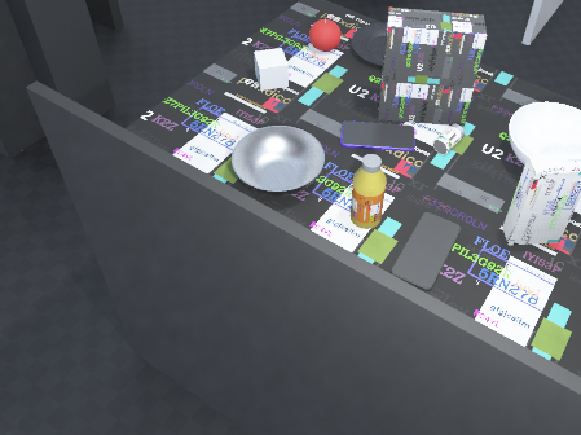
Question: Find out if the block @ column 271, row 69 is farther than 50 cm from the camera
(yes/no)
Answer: Yes.

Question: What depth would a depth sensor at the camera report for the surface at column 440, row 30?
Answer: 105.6 cm.

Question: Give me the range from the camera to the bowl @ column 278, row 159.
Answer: 116.0 cm.

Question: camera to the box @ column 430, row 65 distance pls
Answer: 111.4 cm.

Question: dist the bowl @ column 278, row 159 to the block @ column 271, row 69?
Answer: 21.3 cm.

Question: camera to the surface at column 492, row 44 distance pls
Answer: 251.3 cm.

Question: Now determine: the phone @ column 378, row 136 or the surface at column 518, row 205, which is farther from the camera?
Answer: The phone @ column 378, row 136.

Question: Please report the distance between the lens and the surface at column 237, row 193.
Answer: 87.1 cm.

